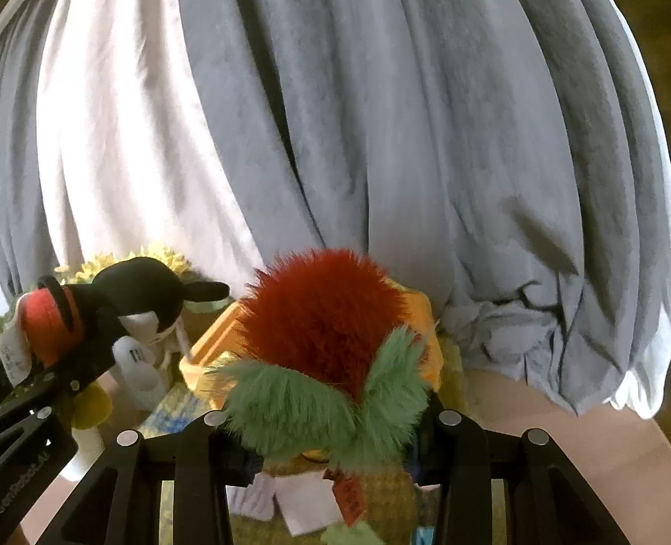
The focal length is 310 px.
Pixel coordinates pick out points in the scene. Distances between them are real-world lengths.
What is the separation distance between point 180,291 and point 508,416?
429mm

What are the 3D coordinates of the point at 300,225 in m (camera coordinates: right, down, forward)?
(-0.050, -0.067, 0.431)

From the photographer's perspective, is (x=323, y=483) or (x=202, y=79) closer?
(x=323, y=483)

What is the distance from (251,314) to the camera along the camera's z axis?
4.03 inches

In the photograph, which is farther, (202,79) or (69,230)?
(69,230)

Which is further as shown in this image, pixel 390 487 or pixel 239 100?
pixel 239 100

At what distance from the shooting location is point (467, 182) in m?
0.404

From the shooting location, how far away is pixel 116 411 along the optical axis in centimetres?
41.3

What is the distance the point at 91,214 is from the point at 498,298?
761mm

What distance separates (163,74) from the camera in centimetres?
39.7

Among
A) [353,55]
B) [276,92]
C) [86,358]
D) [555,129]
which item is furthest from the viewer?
[276,92]

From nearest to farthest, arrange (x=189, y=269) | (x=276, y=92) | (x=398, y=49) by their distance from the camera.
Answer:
1. (x=398, y=49)
2. (x=276, y=92)
3. (x=189, y=269)

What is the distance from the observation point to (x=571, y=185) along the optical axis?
27.9cm

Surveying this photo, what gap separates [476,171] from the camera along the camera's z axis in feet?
1.220

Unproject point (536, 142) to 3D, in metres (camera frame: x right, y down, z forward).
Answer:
(0.239, -0.155, 0.282)

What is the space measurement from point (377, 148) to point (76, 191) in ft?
1.881

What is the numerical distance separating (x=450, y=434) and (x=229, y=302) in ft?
1.597

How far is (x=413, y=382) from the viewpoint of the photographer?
0.275 feet

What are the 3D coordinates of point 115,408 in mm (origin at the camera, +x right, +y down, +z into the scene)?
(-411, 252, 421)

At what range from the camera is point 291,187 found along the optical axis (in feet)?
1.335

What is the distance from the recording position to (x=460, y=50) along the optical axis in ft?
0.991

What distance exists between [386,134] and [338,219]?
14.1 cm
